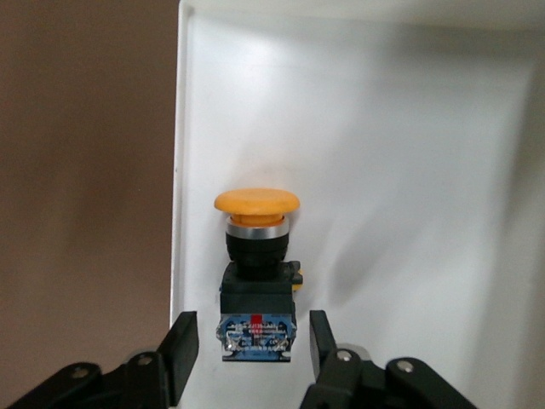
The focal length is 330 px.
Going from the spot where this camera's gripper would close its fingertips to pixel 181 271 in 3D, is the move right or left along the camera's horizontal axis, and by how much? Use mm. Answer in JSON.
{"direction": "left", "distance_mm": 44}

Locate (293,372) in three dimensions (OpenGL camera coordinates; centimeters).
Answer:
(1.2, -10.4, -20.5)

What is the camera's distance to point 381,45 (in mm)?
174

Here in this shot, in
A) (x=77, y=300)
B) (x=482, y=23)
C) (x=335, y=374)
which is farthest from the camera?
(x=77, y=300)

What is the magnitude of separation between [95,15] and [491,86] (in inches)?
9.06

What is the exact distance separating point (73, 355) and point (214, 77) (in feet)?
0.701

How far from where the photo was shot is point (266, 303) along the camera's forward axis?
158mm

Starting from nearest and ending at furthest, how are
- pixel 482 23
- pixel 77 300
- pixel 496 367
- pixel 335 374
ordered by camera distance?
pixel 335 374
pixel 482 23
pixel 496 367
pixel 77 300

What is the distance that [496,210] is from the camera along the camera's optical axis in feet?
0.606

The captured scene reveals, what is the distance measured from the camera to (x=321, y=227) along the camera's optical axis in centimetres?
19.0

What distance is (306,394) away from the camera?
8.8cm

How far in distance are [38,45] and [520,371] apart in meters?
0.353

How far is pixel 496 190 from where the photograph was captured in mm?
183

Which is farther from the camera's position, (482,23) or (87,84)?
(87,84)

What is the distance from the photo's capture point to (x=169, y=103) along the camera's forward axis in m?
0.199

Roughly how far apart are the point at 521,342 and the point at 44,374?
1.042ft

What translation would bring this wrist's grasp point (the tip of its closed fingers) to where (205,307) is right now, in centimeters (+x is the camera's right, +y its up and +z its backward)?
(-3.1, -0.2, -3.6)

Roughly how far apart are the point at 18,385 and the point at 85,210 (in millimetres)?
144

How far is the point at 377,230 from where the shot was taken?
189mm

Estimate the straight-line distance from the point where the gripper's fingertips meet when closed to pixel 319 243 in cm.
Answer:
6.0

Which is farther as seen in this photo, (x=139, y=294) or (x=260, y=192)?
(x=139, y=294)

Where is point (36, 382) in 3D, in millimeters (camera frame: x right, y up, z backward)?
(-172, -128, -237)

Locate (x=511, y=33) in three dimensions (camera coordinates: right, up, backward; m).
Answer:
(0.124, 0.090, -0.171)

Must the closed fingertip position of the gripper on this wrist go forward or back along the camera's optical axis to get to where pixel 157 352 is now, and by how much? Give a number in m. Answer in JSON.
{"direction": "back", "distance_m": 0.045}

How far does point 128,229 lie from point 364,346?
166mm

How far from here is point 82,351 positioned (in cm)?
23.0

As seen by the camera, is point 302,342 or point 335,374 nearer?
point 335,374
